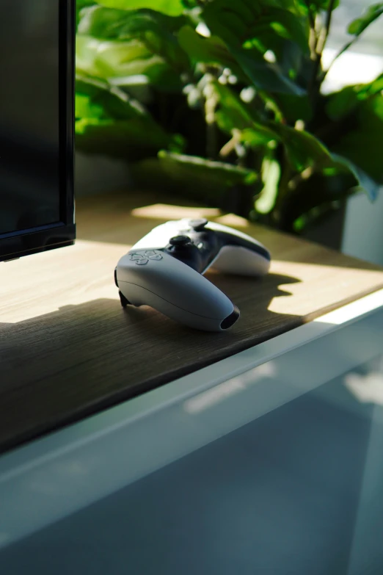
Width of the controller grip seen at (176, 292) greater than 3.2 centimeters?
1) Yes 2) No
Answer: 1
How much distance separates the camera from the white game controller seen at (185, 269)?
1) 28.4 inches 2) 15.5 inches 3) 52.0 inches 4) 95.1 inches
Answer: 1
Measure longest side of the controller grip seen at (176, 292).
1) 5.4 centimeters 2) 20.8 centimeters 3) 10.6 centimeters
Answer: 3
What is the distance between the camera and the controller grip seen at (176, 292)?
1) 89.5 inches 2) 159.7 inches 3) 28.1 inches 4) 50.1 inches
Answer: 3
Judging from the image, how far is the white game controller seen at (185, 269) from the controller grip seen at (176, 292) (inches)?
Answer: 0.9 inches
